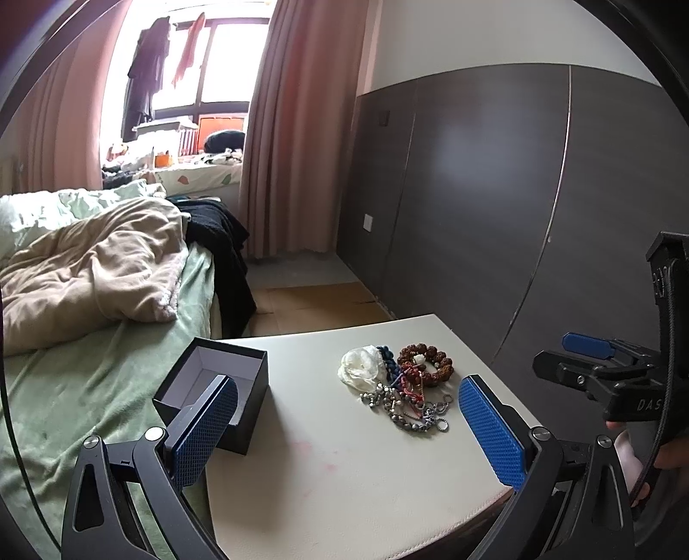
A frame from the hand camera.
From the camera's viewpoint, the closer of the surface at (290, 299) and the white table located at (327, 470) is the white table located at (327, 470).
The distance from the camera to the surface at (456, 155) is 80.6 cm.
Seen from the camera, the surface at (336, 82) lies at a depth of 121.9 cm.
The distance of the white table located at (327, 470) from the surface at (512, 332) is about 69.3 cm.
